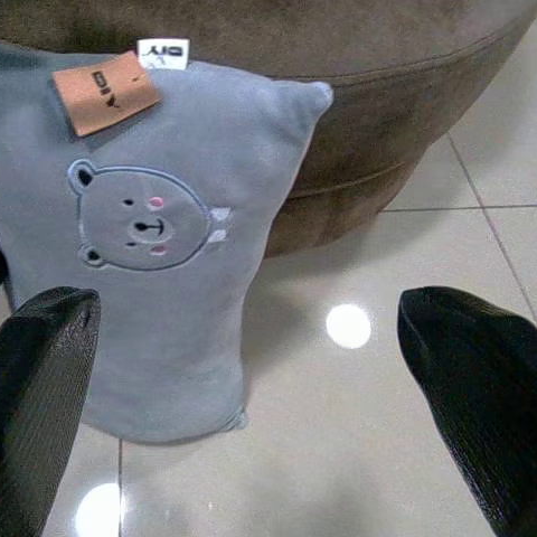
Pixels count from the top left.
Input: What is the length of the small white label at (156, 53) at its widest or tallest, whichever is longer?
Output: 0.028 m.
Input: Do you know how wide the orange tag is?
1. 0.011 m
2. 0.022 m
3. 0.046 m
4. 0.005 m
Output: 3
